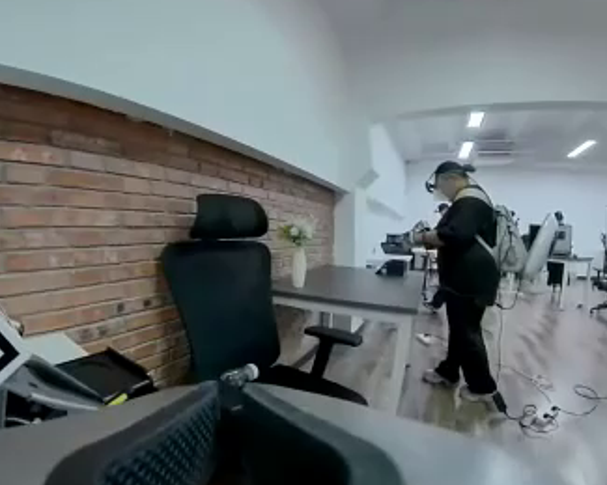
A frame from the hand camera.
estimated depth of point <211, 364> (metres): 0.97
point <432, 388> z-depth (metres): 1.94
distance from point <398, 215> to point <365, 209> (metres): 2.82
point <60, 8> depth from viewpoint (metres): 0.44
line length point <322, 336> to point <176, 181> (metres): 0.87
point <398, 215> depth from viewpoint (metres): 5.56
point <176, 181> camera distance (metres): 1.02
